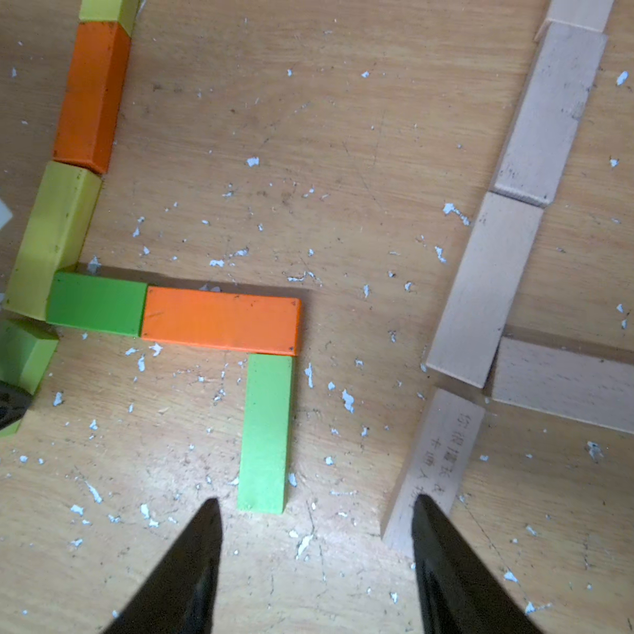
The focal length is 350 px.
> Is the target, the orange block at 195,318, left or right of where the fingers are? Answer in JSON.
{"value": "left"}
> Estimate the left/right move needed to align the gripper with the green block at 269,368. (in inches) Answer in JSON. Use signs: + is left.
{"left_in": 0.9}
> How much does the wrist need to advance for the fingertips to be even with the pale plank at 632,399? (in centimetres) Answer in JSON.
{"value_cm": 6.8}
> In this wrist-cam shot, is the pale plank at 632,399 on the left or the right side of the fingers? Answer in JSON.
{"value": "right"}
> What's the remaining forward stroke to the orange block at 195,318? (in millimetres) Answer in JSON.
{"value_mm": 112}
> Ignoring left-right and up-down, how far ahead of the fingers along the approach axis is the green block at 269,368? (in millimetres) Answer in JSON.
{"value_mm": 95}
